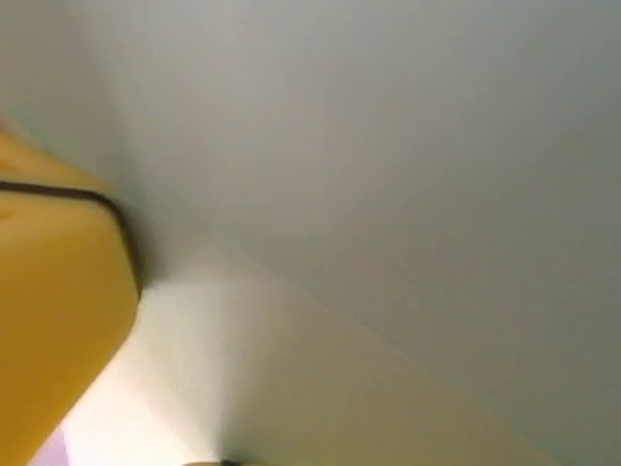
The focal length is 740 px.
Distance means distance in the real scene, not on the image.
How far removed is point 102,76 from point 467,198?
38mm

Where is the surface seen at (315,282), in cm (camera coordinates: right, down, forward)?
(0.0, 0.5, 6.9)

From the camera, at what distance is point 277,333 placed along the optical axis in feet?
0.250

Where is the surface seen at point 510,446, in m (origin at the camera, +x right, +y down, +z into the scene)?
(0.017, 0.018, 0.066)

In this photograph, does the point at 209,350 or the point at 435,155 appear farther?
the point at 209,350

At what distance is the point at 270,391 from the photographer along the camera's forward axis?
8.2 centimetres

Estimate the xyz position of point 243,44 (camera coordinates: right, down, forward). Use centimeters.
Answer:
(-0.6, -1.6, 6.0)

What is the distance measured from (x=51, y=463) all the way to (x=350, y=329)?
88 mm

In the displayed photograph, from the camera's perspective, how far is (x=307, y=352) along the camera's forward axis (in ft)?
0.247

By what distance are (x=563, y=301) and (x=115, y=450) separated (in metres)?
0.080

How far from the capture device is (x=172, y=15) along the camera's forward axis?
6.3 centimetres

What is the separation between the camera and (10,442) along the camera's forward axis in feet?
0.222

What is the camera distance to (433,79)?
0.053 m

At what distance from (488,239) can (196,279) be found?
35 millimetres

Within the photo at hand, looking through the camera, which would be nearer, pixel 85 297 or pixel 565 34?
pixel 565 34

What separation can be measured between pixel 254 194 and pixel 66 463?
84 millimetres

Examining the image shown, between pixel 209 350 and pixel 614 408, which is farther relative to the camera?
pixel 209 350

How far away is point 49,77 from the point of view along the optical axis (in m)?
0.077

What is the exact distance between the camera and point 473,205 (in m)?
0.056

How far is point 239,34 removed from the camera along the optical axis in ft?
0.196
